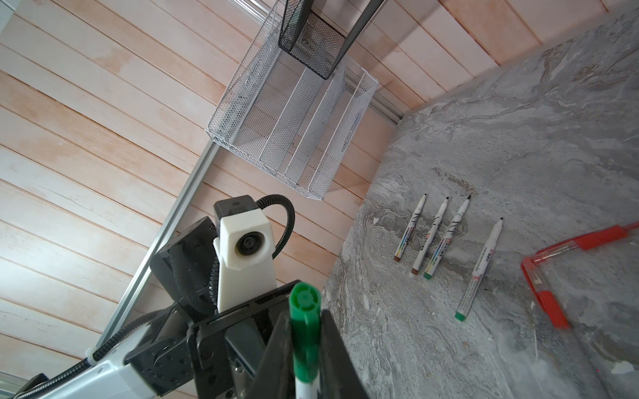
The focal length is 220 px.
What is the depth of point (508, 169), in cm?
30.9
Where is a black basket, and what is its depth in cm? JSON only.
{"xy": [327, 42], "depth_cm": 51.9}
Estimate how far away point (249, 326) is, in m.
0.15
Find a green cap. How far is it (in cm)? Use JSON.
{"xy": [305, 300], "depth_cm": 8.4}
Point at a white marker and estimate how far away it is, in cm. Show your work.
Location: (487, 252)
Edge pixels: (458, 319), (500, 218)
Apparent size = sqrt((500 - 458)^2 + (319 - 218)^2) = 109 px
True size: about 13.1 cm
Distance from the camera = focal length * true size / apparent size = 220 * 13.1 / 109 = 26.4 cm
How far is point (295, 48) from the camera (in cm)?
50.2
